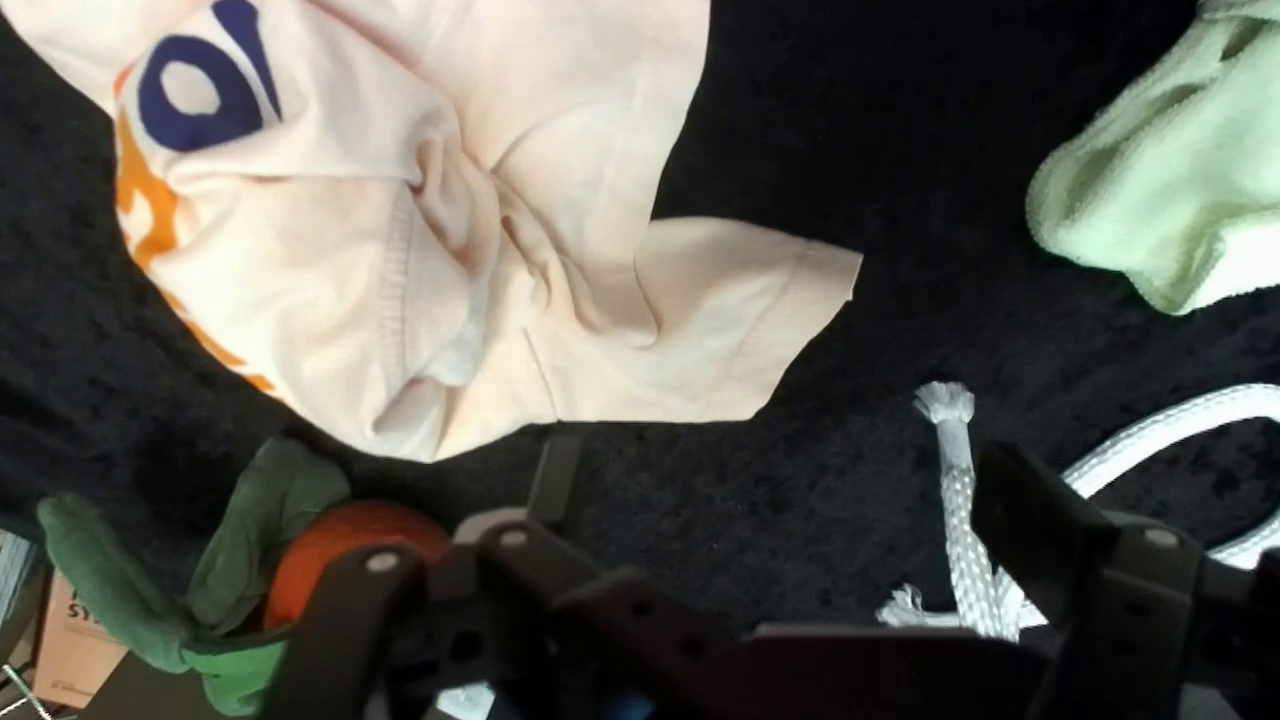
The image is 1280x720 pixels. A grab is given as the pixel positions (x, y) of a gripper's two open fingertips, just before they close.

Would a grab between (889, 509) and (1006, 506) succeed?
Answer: Yes

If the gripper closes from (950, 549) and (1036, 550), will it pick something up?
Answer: No

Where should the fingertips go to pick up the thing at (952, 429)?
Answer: [[903, 508], [992, 506]]

